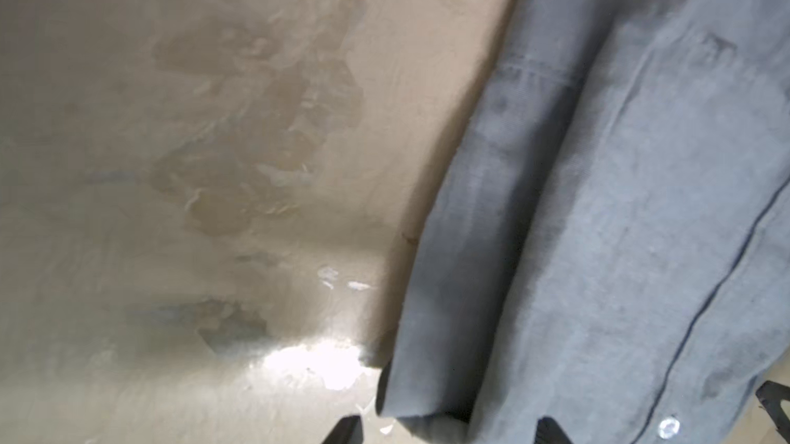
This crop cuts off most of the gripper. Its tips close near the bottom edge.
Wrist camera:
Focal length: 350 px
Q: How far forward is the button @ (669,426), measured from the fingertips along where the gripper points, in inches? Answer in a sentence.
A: Looking down the gripper's axis, the fingertips are behind the button @ (669,426) by 2.2 inches.
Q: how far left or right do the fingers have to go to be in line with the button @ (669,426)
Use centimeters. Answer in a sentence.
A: Measured sideways from the fingers, the position of the button @ (669,426) is 11.5 centimeters right.
